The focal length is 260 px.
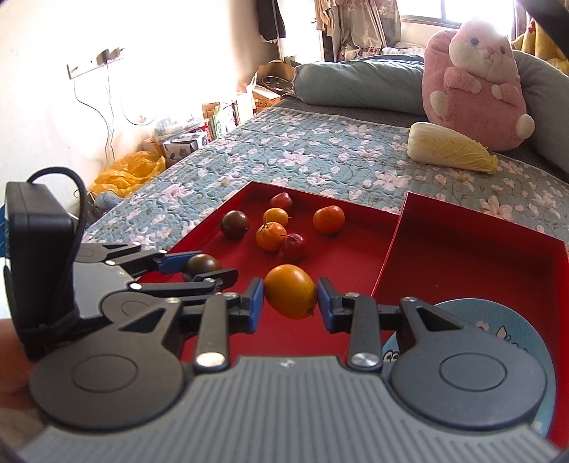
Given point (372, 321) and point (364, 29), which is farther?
point (364, 29)

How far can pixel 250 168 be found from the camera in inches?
20.36

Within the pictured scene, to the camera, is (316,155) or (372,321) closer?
(372,321)

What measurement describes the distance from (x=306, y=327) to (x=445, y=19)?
2.53m

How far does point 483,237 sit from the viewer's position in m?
0.26

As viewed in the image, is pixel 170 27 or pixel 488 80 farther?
pixel 170 27

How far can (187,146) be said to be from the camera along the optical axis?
1159 millimetres

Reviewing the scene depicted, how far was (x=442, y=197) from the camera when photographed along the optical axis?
391 millimetres

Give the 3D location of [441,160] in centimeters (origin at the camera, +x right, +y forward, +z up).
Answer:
(29.9, 44.9, 11.6)

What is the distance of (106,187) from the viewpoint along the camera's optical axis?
3.317 feet

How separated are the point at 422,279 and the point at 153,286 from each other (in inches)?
10.58

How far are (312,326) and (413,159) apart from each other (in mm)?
400

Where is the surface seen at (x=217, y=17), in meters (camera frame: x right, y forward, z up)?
(-0.525, 1.464, 1.470)

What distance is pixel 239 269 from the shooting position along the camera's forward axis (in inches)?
12.64

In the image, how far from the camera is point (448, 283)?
0.850 feet

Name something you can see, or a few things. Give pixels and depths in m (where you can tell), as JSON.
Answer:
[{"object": "orange tomato", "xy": [290, 291], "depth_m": 0.142}, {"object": "blue plate", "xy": [498, 331]}]

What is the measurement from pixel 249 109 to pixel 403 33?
152.0cm

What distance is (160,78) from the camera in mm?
1281
